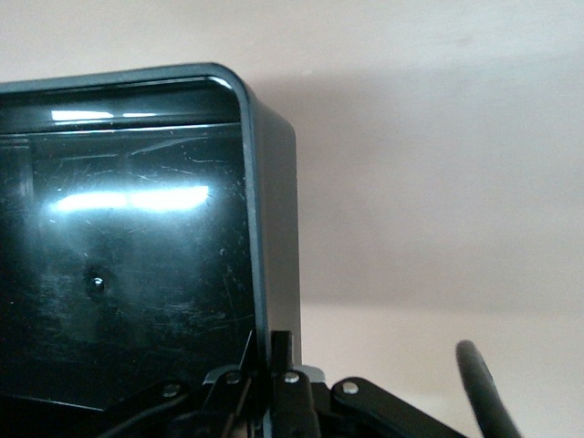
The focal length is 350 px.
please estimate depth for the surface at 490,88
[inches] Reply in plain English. From where the picture was taken, the surface at 490,88 is about 12.8 in away.
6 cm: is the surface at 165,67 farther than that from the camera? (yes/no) yes
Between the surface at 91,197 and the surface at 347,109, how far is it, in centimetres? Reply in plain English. Measured point to point, the surface at 347,109 and the surface at 91,197 are 24.4 cm apart.
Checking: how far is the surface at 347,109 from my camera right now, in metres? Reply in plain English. The camera sees the surface at 347,109 at a depth of 0.355 m.
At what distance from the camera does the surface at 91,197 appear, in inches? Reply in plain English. Along the camera's viewing axis, the surface at 91,197 is 9.2 in out.
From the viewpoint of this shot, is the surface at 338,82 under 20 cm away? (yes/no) no
